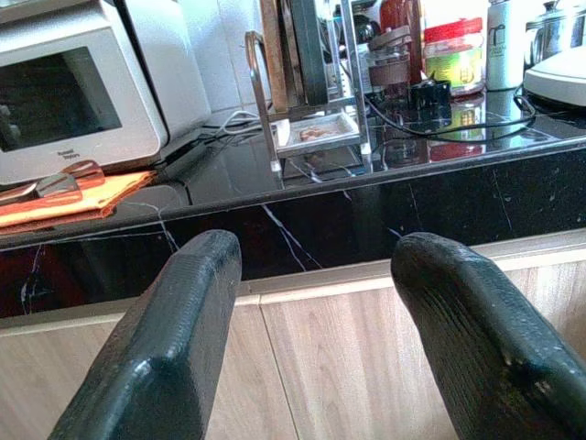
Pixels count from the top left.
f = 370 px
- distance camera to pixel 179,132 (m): 0.649
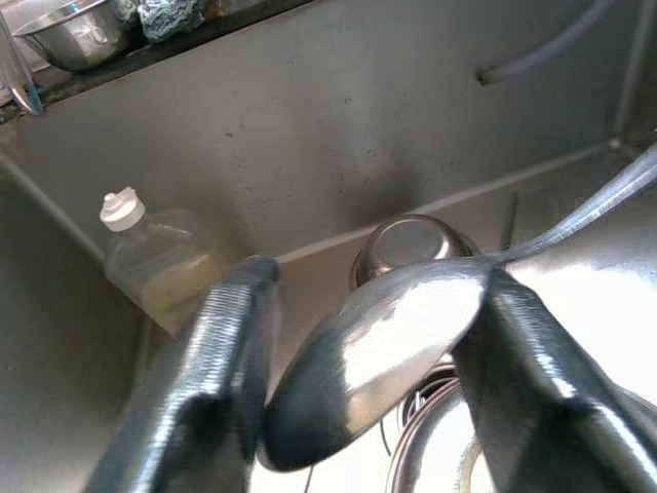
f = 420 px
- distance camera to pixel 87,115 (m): 0.299
